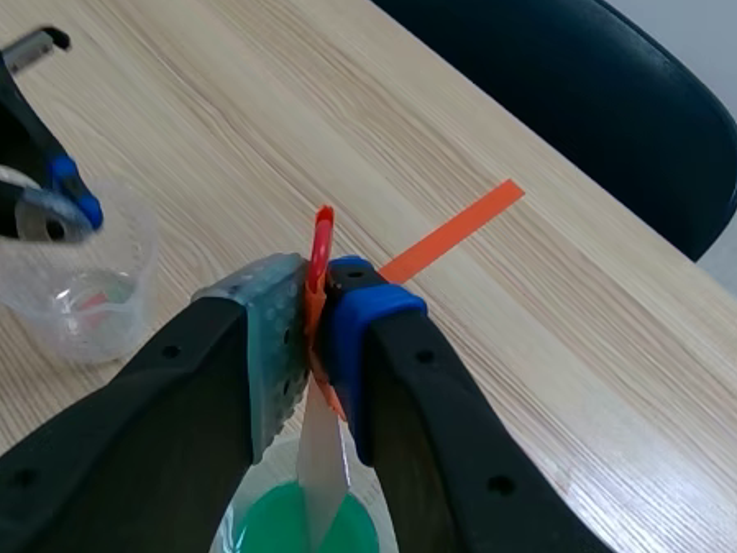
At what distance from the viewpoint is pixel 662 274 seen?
51.8 cm

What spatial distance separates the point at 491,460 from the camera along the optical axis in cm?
6.9

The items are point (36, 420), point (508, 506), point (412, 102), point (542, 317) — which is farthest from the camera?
point (412, 102)

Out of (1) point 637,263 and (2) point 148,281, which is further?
(1) point 637,263

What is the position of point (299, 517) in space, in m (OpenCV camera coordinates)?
(-0.039, 0.135, 0.362)

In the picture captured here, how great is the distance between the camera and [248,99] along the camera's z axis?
1.808 feet

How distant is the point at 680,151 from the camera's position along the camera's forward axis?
0.538 metres

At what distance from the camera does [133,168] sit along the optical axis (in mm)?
496

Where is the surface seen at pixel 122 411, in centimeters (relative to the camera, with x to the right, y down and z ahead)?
(-2.9, 1.6, 7.5)

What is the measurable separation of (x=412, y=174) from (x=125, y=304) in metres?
0.270

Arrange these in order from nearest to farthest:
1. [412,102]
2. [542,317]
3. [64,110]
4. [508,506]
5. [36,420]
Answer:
[508,506] < [36,420] < [542,317] < [64,110] < [412,102]

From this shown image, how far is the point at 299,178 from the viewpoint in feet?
1.691

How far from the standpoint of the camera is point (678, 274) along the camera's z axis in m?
0.521

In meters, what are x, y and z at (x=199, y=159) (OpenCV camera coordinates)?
(-0.134, -0.093, 0.510)

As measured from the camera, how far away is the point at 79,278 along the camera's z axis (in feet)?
1.441

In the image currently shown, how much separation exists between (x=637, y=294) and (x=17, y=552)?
0.511 m

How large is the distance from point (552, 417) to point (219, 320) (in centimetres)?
38.2

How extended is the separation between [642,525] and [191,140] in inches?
17.00

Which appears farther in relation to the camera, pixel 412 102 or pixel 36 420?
pixel 412 102

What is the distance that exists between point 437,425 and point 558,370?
0.408 m

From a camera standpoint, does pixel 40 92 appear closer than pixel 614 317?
No

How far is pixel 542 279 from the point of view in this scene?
49.8 cm

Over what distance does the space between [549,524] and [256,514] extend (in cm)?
33.1
